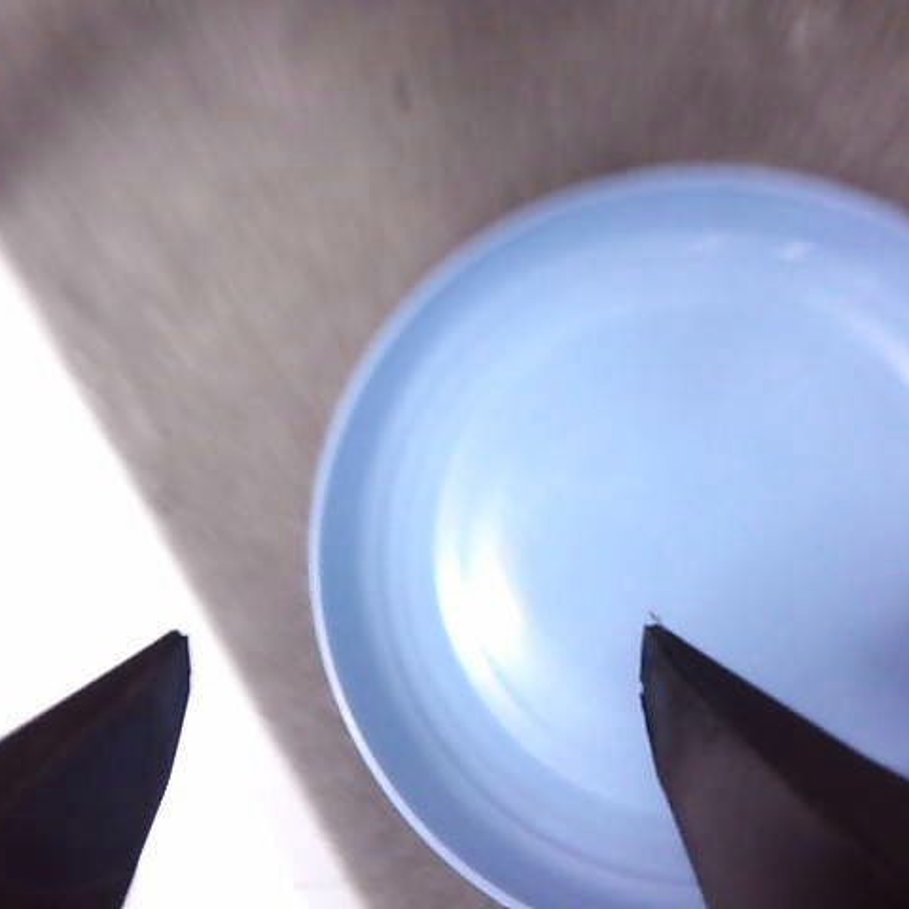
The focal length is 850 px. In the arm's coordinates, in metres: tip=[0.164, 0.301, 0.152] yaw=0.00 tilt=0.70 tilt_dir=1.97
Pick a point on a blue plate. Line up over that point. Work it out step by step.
Blue plate: pixel (695, 398)
Spot straight below the gripper: (552, 669)
Error right in the image ≈ 0.043 m
Error up in the image ≈ 0.073 m
Image right, in the arm's axes = (cos(yaw), sin(yaw)) = (cos(0.00), sin(0.00)) = (1.000, 0.000)
Image up, in the arm's axes = (-sin(yaw), cos(yaw)) = (0.000, 1.000)
Move = error right * image right + error up * image up = 0.043 * (1.000, 0.000) + 0.073 * (0.000, 1.000) = (0.043, 0.073) m
New position = tip + move = (0.164, 0.301) + (0.043, 0.073) = (0.207, 0.374) m
Length of the move = sqrt(0.043^2 + 0.073^2) = 0.085 m
Lined up to begin with (within 0.02 m)? 0.085 >= 0.02, so no
